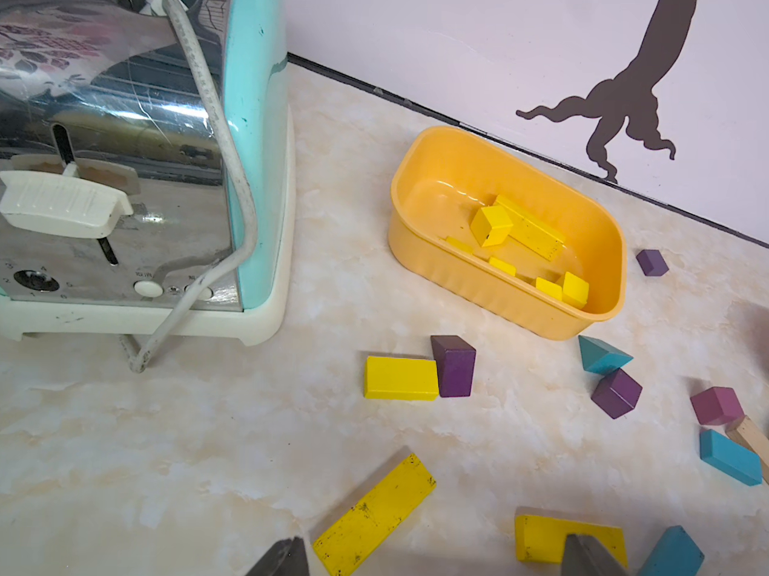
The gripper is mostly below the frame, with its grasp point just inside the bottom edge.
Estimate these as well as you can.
- the orange-yellow plastic tub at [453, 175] height off gripper centerline, wrist view: 2.9 cm up
- end effector lateral offset to the purple block at [453, 351]: 1.9 cm right
- sideways offset of the orange-yellow plastic tub from fingertips: 2.5 cm right
